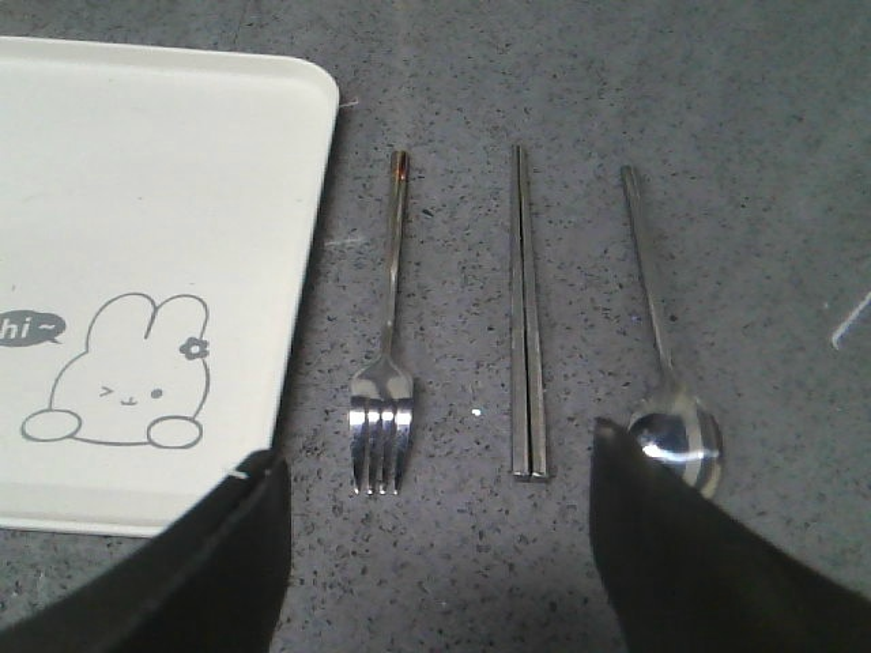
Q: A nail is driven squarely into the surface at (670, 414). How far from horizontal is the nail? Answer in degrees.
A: 87 degrees
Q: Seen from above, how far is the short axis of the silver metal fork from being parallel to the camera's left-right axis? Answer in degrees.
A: 6 degrees
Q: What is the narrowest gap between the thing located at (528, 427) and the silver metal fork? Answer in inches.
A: 1.6 inches
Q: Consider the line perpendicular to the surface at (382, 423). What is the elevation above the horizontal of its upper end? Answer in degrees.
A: 81 degrees
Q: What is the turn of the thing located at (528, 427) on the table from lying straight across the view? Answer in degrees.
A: 86 degrees
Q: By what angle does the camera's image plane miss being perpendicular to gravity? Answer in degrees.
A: 34 degrees
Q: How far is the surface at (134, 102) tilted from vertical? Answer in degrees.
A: 89 degrees
